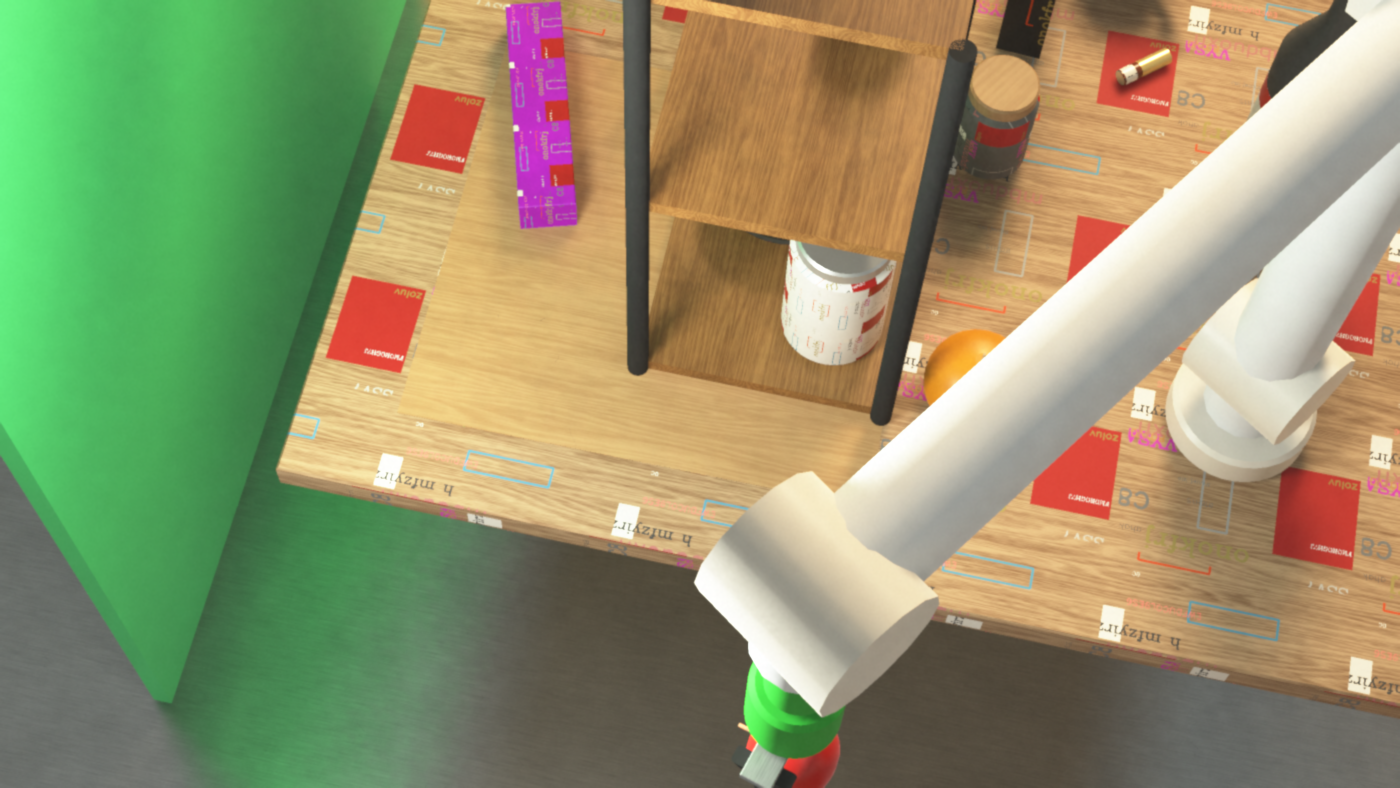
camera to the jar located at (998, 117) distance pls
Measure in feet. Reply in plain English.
The depth is 6.0 ft.
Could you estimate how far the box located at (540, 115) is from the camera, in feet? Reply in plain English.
6.2 ft, roughly.
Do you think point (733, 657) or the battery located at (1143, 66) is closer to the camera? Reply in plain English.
The battery located at (1143, 66) is nearer the lens.
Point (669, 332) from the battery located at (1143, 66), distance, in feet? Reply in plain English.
That's roughly 1.6 ft.
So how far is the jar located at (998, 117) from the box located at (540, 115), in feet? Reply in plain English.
roughly 1.3 ft
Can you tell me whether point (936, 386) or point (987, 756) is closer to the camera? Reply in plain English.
Should be point (936, 386).
